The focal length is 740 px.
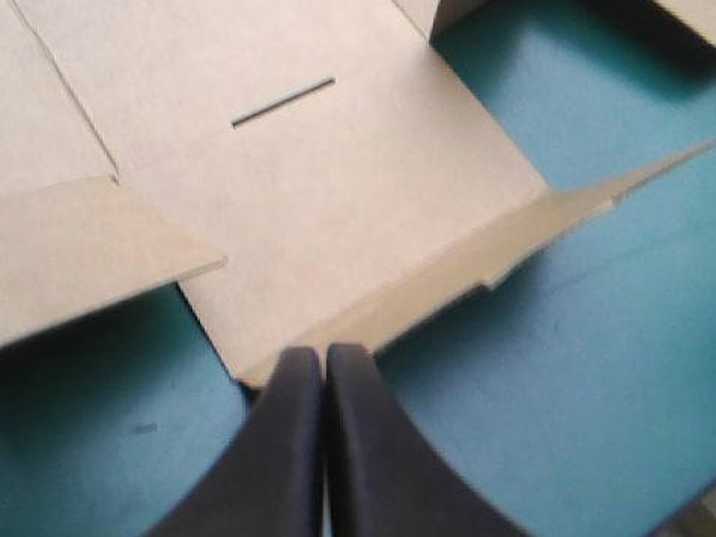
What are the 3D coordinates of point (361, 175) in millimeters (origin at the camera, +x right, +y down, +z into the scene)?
(2, -43, 344)

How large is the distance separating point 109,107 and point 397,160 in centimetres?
13.5

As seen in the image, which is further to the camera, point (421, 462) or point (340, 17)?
point (340, 17)

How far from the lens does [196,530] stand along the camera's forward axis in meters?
0.071

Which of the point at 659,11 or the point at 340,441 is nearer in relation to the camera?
the point at 340,441

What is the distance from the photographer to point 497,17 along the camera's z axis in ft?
1.319

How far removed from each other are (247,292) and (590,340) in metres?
0.151

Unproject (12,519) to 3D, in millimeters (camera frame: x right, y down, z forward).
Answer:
(-119, 86, 261)

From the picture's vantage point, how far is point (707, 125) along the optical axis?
0.401 meters

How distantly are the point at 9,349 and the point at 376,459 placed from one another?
0.783 feet

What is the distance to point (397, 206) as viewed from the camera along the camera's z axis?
1.120 ft

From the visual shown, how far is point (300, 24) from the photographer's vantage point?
1.211ft

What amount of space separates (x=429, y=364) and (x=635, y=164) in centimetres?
15.7

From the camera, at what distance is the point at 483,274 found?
0.254m

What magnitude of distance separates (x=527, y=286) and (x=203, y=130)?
16.3cm

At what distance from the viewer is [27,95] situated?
322mm

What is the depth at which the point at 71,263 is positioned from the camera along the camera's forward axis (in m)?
0.260

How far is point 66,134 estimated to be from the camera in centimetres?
31.9

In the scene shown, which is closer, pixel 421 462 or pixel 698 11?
pixel 421 462

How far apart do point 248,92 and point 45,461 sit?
18.1 cm

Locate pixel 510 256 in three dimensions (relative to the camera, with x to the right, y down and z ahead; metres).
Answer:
(0.053, -0.004, 0.263)
